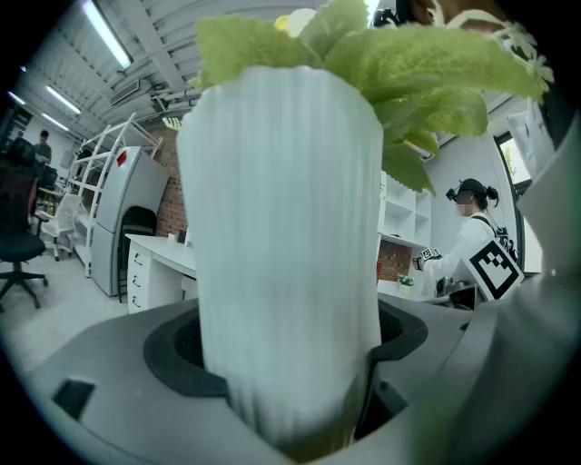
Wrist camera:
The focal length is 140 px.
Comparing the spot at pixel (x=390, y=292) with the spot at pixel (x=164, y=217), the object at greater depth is the spot at pixel (x=164, y=217).
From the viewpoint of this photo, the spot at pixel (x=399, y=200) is 1.34 meters away.
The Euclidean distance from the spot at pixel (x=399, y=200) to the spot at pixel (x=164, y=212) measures 2.83 meters.
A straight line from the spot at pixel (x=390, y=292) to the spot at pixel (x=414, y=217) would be 0.83 meters long.
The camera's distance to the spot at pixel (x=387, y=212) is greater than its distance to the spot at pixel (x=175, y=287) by 0.24 meters.
